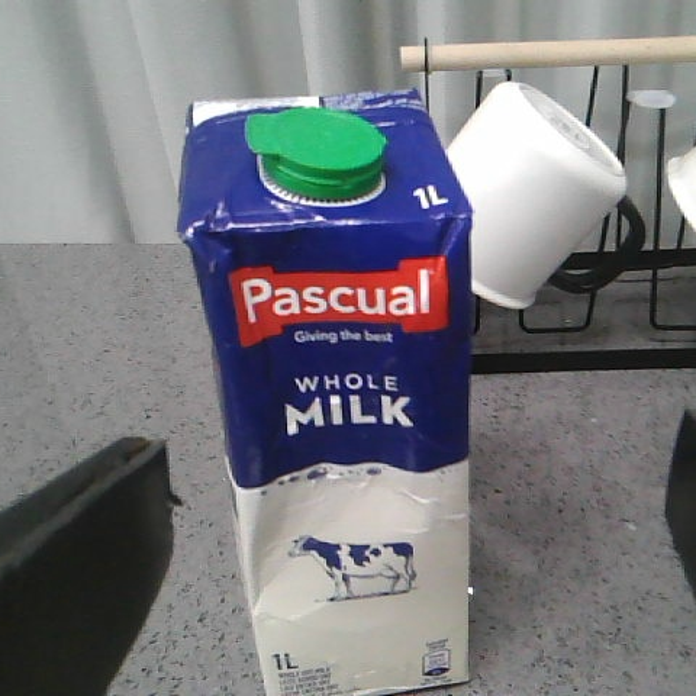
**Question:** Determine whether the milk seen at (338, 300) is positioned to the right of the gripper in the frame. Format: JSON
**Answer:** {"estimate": false}

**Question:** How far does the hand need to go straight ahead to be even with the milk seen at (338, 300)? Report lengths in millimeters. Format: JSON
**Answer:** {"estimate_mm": 75}

